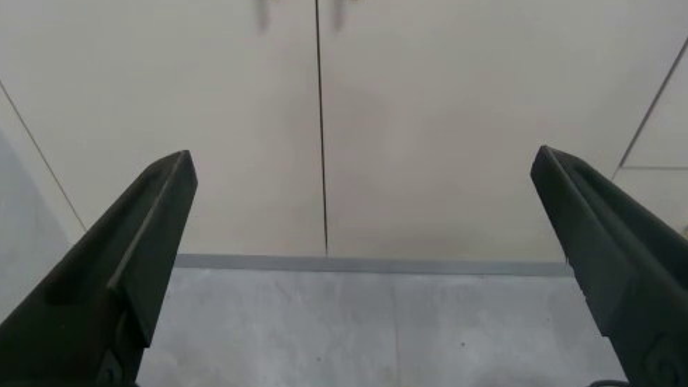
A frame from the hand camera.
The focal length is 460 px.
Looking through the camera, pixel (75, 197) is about 68.4 cm away.
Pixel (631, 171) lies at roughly 63.2 cm from the camera.
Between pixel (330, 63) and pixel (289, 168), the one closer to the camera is pixel (330, 63).
